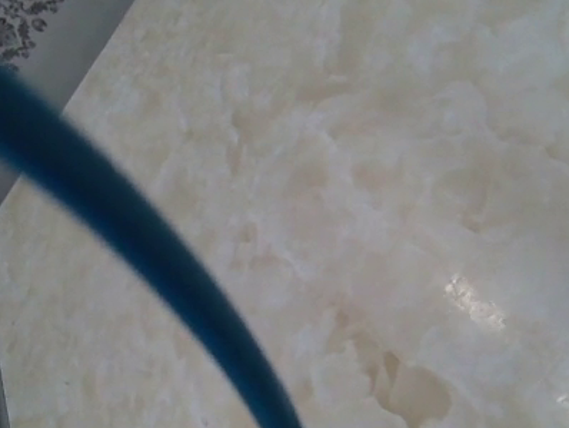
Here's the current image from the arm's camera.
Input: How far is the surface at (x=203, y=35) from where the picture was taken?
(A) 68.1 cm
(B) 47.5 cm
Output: (B) 47.5 cm
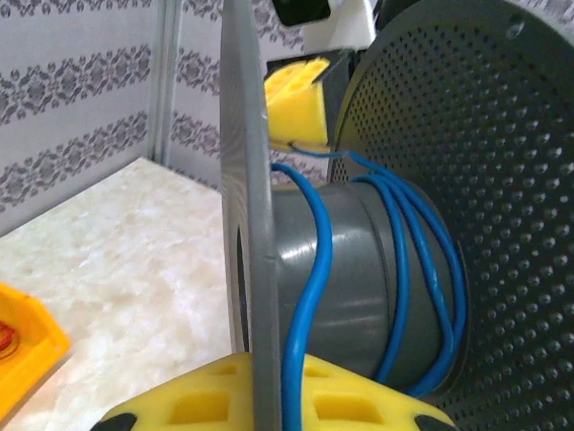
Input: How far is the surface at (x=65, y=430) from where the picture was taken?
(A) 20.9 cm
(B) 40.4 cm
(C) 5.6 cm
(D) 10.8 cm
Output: (B) 40.4 cm
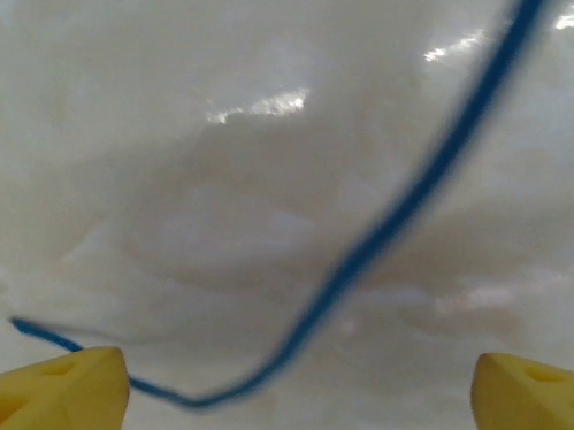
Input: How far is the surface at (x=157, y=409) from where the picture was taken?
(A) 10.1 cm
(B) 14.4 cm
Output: (B) 14.4 cm
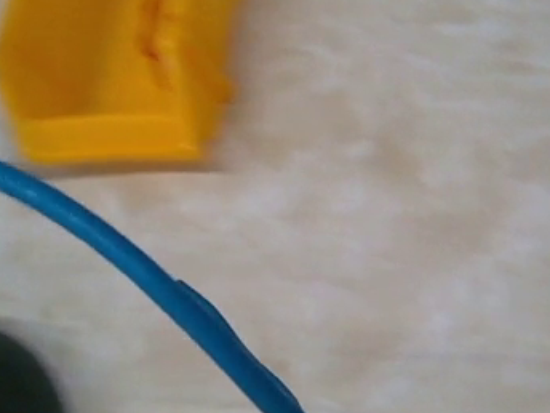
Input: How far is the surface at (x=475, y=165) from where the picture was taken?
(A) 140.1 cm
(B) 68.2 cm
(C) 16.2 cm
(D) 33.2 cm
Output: (D) 33.2 cm
